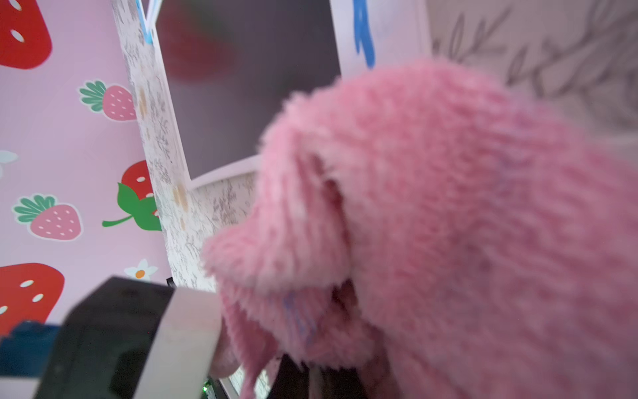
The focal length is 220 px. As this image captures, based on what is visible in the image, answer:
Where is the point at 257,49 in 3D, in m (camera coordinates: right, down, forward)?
(-0.025, -0.059, 0.094)

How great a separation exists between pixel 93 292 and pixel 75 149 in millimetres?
566

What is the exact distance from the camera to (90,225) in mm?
487

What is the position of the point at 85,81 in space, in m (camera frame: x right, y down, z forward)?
(-0.472, -0.221, 0.454)

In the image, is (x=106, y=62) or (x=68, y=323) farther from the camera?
(x=106, y=62)

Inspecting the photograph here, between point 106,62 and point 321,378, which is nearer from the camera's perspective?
point 321,378

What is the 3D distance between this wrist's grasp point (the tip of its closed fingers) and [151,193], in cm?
59.9

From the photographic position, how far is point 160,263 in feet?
1.874

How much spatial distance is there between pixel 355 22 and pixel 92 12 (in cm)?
65.8

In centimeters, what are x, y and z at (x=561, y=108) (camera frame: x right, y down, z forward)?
(4.6, -1.6, 4.2)

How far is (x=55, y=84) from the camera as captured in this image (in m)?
0.436

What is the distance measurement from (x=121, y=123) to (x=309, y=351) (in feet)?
2.088

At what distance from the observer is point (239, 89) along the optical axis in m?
0.110

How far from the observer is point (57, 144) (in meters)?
0.450

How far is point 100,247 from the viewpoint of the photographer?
0.500 m

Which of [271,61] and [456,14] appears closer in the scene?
[456,14]

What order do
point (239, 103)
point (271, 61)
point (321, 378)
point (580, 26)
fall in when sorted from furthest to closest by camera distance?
point (239, 103) → point (271, 61) → point (321, 378) → point (580, 26)

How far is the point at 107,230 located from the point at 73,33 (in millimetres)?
374

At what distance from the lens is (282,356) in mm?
75

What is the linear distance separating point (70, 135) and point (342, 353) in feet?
2.180

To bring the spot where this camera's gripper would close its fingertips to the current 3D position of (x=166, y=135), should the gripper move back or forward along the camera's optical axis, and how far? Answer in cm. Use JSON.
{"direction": "forward", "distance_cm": 16.1}

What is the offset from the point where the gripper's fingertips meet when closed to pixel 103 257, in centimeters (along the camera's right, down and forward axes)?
(-48.5, 7.4, 40.9)

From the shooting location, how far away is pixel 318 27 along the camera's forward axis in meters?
0.071

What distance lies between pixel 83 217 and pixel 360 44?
26.25 inches

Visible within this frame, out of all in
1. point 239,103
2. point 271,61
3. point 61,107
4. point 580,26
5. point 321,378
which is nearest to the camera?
point 580,26

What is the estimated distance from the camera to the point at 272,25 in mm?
86

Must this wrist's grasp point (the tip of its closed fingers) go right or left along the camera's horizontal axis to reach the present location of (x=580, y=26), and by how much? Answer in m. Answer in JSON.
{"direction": "right", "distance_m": 0.045}
